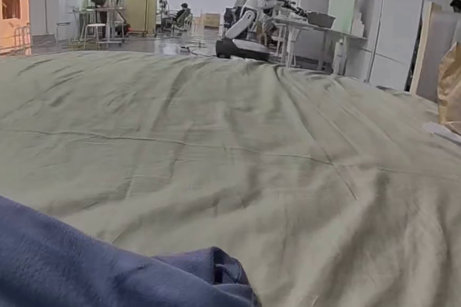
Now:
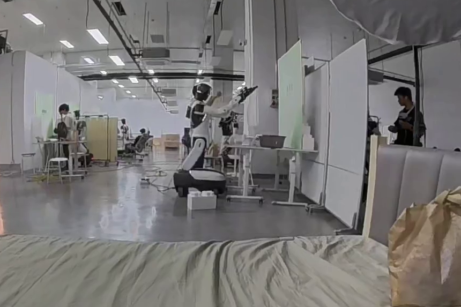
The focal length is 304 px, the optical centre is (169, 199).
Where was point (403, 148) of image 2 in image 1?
[455, 16]
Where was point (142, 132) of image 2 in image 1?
[184, 7]
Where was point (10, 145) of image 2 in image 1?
[44, 17]
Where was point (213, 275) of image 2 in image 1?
[272, 75]
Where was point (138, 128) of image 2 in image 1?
[179, 3]
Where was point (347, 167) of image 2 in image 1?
[394, 57]
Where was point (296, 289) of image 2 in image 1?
[351, 95]
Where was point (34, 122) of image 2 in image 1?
out of view
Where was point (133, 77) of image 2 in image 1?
out of view
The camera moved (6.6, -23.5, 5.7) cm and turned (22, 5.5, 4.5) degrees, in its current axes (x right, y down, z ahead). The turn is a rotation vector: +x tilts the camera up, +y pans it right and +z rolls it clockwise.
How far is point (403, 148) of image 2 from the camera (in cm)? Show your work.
Match in image 1: (455, 16)
Lens distortion: too large to triangulate
Depth ≈ 80.6 cm
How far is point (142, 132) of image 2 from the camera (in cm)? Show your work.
Match in image 1: (184, 7)
Lens distortion: too large to triangulate
Depth ≈ 687.0 cm
